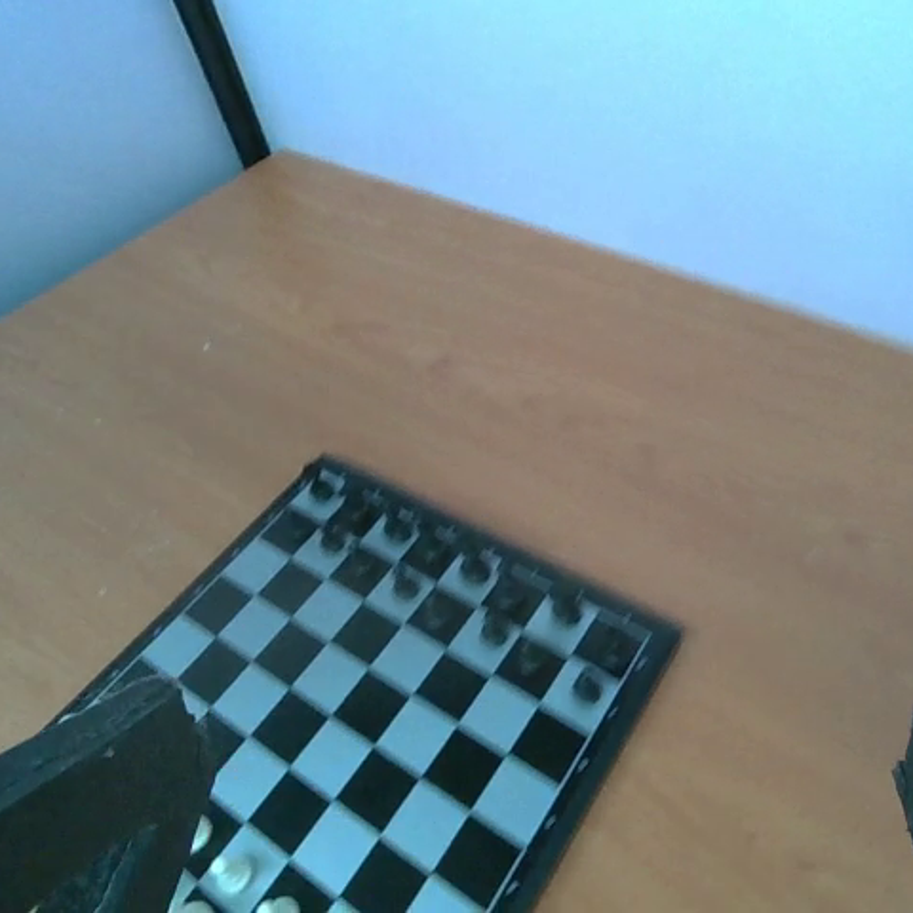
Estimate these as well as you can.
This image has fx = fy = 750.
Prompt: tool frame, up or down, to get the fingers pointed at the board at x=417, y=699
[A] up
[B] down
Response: [B] down

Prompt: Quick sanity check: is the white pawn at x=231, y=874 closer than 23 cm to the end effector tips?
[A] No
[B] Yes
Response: [A] No

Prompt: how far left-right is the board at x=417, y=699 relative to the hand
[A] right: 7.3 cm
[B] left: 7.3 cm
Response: [B] left: 7.3 cm

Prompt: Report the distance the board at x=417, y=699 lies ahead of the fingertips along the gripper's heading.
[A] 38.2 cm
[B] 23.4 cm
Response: [B] 23.4 cm

